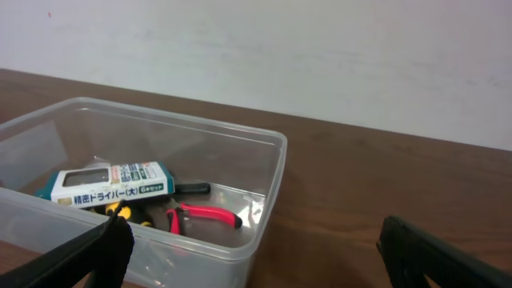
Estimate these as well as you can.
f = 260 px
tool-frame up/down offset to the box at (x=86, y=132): 7.5 cm down.
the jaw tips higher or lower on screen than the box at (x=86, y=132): Lower.
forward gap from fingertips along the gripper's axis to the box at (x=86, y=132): 28.4 cm.
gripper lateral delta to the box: 25.3 cm to the left.
